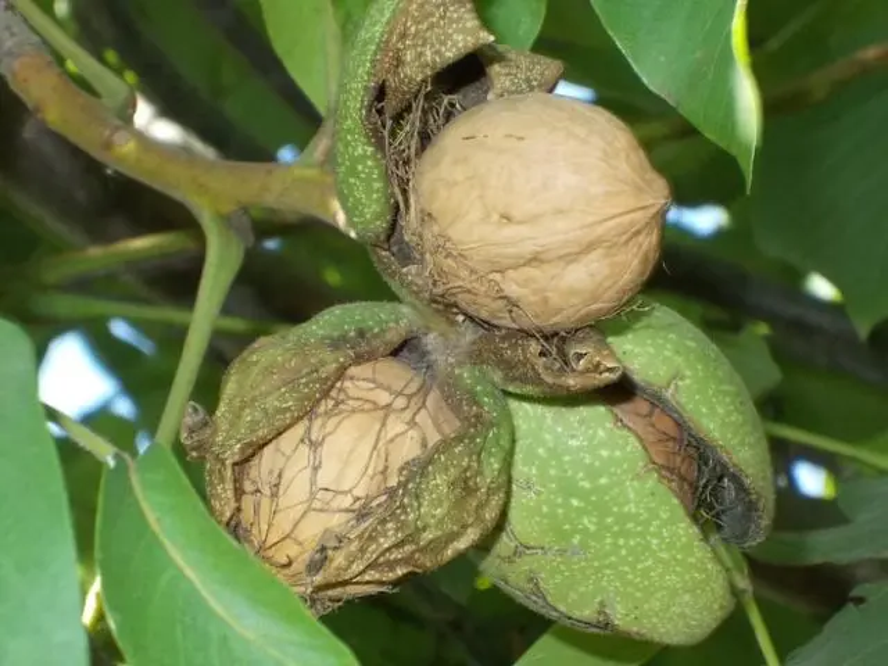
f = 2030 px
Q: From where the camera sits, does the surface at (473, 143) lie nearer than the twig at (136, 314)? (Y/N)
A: Y.
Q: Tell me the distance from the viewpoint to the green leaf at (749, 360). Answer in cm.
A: 41.3 cm.
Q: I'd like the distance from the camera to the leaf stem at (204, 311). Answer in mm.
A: 301 mm.
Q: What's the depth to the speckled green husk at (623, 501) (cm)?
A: 30.4 cm.
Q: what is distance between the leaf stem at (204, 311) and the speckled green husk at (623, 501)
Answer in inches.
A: 2.7 in.
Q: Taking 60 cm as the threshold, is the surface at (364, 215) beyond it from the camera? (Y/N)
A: N.
